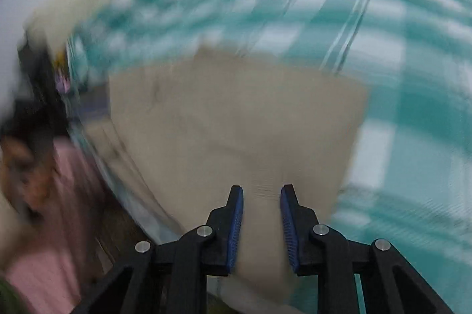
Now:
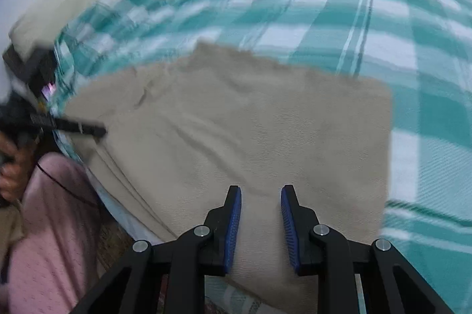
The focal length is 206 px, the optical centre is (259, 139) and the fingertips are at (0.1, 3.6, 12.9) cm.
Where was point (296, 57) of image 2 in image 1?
[288, 55]
